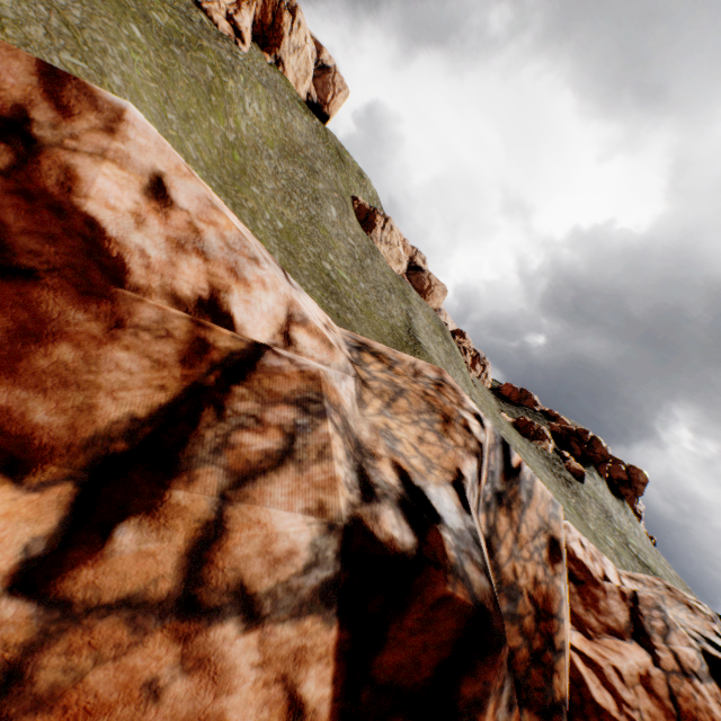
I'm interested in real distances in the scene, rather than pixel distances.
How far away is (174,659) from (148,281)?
343 cm

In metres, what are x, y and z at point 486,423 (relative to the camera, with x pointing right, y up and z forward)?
(2.50, -1.25, 7.18)

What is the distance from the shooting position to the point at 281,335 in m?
5.01

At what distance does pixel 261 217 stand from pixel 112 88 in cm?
1359

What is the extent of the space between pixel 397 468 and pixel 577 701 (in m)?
10.6

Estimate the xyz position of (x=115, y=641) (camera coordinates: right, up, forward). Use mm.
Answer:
(-1732, -1987, 2549)

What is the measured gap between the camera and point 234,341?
3.97 m

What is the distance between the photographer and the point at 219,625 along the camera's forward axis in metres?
2.91

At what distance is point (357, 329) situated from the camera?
28953mm

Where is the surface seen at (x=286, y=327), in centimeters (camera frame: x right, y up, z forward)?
(-104, 47, 509)

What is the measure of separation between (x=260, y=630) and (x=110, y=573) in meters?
1.31

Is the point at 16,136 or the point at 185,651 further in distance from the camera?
the point at 16,136

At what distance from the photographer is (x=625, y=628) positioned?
1205cm

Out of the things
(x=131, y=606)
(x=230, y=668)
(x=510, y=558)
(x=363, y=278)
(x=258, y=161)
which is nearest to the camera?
(x=131, y=606)

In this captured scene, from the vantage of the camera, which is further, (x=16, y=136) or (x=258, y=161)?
(x=258, y=161)

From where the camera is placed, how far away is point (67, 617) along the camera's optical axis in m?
2.45

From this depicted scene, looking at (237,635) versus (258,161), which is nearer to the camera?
(237,635)

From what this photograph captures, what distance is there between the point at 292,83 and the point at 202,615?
8585 cm

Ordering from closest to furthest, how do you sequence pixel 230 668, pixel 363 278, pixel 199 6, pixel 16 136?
pixel 230 668
pixel 16 136
pixel 363 278
pixel 199 6

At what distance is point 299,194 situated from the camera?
41.6 metres

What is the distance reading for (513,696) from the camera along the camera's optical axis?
169 inches

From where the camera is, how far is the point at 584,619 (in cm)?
1200

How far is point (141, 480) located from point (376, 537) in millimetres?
2351
